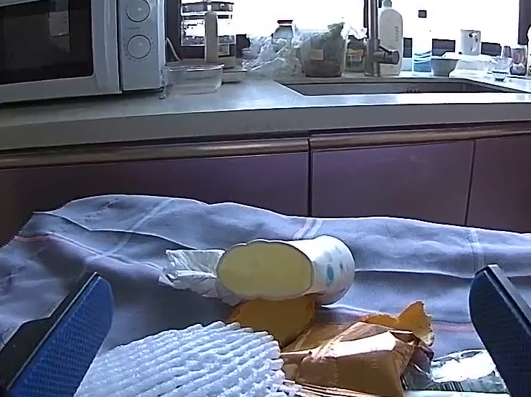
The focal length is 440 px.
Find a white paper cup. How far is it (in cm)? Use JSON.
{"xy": [271, 270], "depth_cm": 27.5}
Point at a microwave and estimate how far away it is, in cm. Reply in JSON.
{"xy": [80, 33], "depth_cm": 78.2}
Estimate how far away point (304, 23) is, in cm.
123.2
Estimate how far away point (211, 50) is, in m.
1.06
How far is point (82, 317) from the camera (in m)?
0.09
